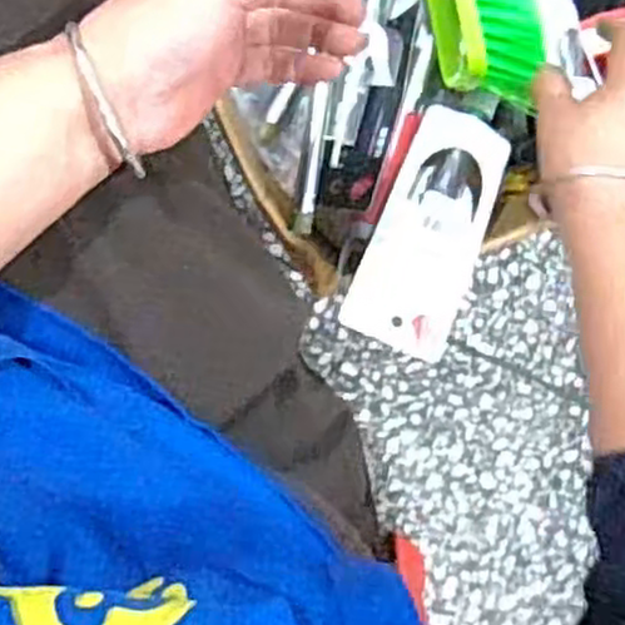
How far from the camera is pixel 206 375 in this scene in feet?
1.303

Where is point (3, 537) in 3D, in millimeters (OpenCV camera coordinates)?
(-89, 63, 282)

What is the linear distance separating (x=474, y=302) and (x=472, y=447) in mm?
144

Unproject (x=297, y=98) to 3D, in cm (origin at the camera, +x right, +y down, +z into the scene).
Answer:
(-1.1, -15.4, 64.0)

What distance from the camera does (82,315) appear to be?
14.58 inches

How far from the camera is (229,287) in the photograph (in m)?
0.409

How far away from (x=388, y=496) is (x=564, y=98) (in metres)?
0.523

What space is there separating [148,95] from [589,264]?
9.33 inches

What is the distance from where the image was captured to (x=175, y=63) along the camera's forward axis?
327mm

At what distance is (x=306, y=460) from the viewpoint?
433 mm

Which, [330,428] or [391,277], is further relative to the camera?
[391,277]

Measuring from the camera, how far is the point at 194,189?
0.412 metres

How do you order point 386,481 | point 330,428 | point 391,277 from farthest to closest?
point 386,481, point 391,277, point 330,428

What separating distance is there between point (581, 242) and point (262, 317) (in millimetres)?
166

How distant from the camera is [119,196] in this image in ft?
1.197

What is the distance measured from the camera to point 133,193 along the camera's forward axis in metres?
0.366

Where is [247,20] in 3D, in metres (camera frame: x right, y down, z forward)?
(-0.029, -0.130, 0.392)

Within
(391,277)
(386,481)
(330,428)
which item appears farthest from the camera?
(386,481)

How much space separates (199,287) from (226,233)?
28mm

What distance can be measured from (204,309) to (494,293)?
20.17 inches

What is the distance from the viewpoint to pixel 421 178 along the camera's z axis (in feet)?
2.006
